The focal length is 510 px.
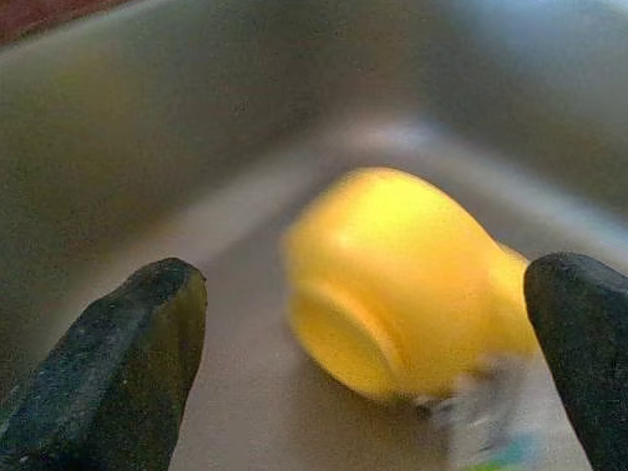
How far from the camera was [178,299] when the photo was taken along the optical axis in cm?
8.2

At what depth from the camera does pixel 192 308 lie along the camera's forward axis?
8.9 cm

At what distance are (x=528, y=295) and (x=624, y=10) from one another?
0.700 feet

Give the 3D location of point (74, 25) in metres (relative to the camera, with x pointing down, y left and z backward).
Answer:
(-0.091, 0.104, -0.224)

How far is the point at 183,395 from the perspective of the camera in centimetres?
8.6

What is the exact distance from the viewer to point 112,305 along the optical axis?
0.07 meters

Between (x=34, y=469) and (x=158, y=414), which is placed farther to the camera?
(x=158, y=414)

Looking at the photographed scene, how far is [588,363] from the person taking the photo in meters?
0.07

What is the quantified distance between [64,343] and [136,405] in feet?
0.04

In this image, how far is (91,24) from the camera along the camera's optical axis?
0.23 m

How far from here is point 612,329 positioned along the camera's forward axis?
0.07 m

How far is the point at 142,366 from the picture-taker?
2.71 inches

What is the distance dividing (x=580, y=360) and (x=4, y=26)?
0.786ft

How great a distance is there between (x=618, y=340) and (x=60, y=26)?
0.789 feet

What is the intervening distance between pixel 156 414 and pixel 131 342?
0.042 feet

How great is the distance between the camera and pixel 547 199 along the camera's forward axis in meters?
0.31

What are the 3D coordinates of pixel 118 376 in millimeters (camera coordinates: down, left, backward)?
(18, 24, -63)

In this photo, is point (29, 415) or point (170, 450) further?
point (170, 450)

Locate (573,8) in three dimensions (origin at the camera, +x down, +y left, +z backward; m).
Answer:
(-0.117, -0.133, -0.250)
